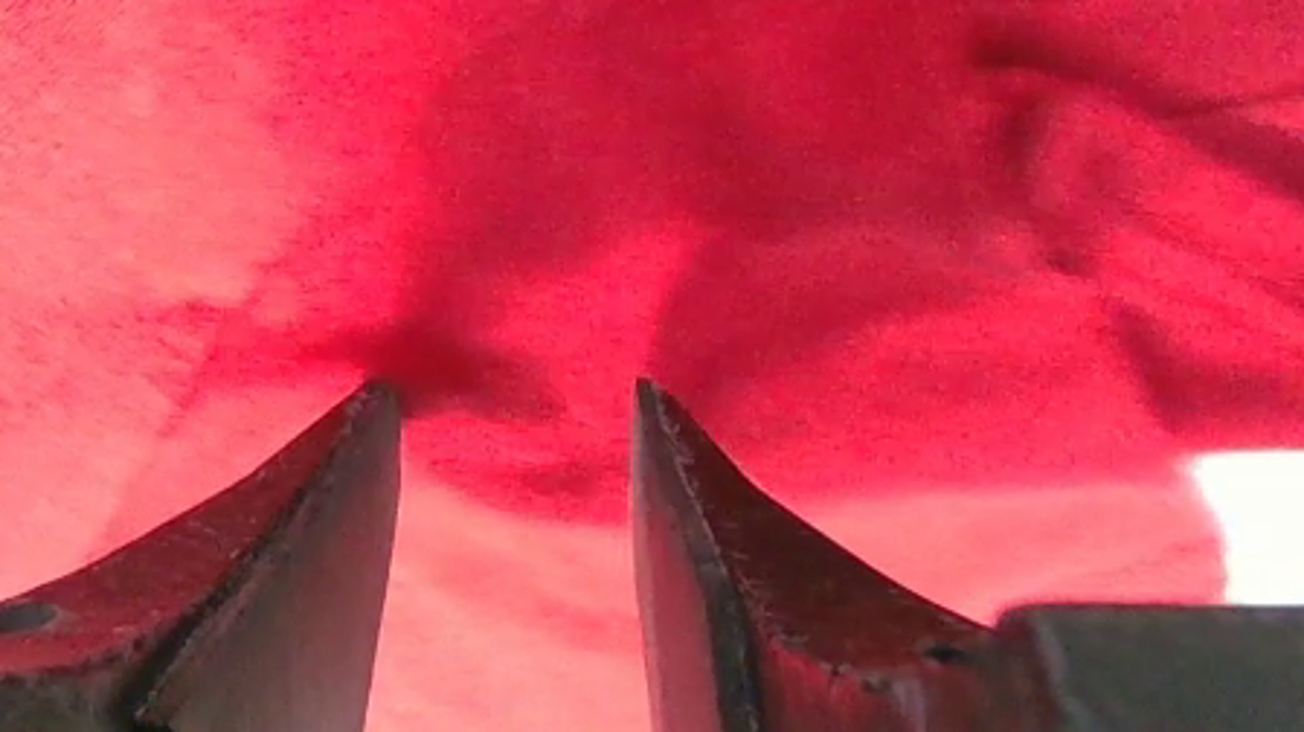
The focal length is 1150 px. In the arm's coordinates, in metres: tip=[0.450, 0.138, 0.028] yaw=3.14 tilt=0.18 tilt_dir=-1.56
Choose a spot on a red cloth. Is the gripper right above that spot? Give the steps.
Red cloth: pixel (169, 10)
Going straight down, the gripper lands at: (512, 389)
Offset right in the image: about -0.034 m
Offset up in the image: about 0.054 m
Image right, in the arm's axes = (cos(yaw), sin(yaw)) = (cos(3.14), sin(3.14)) = (-1.000, 0.002)
Image up, in the arm's axes = (-sin(yaw), cos(yaw)) = (-0.002, -1.000)
Move = offset right * image right + offset up * image up = -0.034 * (-1.000, 0.002) + 0.054 * (-0.002, -1.000) = (0.034, -0.054) m
Goal = tip + move = (0.450, 0.138) + (0.034, -0.054) = (0.484, 0.084) m
Distance to move = sqrt(0.034^2 + (-0.054)^2) = 0.064 m
Lined up (within 0.02 m)? 0.064 >= 0.02, so no
